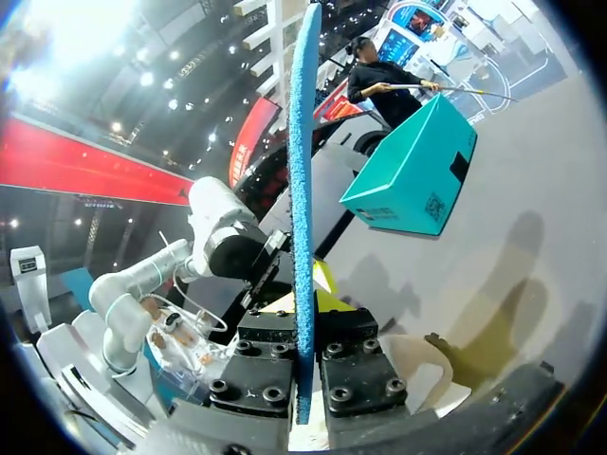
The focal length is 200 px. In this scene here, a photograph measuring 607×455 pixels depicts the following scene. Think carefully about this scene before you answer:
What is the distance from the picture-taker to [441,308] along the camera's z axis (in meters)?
0.211

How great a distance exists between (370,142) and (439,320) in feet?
9.314

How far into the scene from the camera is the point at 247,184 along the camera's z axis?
2.630m

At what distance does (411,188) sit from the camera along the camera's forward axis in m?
0.307

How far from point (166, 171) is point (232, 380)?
6767mm

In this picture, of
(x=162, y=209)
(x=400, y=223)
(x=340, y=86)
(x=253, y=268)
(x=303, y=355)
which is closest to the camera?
(x=303, y=355)

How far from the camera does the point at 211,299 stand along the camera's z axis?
2456 mm

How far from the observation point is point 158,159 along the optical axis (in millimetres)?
4701

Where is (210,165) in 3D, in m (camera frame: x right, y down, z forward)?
(-3.274, -1.840, 6.177)

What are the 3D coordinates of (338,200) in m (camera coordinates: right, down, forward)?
(0.435, -0.250, 2.665)

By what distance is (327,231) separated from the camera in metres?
2.678

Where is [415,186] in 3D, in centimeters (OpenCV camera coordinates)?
(19.0, -5.7, 30.7)

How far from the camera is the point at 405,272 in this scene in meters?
0.345

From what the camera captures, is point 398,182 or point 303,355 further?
point 398,182

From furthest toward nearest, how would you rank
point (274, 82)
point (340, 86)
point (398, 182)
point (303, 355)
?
point (340, 86)
point (274, 82)
point (398, 182)
point (303, 355)

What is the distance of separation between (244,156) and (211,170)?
121.6 centimetres

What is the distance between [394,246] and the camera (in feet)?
1.470

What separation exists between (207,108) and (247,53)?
2.209m

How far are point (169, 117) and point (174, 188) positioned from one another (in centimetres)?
233.4

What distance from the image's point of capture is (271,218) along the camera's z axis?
2553 millimetres

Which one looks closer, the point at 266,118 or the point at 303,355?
the point at 303,355

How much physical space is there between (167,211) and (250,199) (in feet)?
15.430

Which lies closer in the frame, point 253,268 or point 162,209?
point 253,268
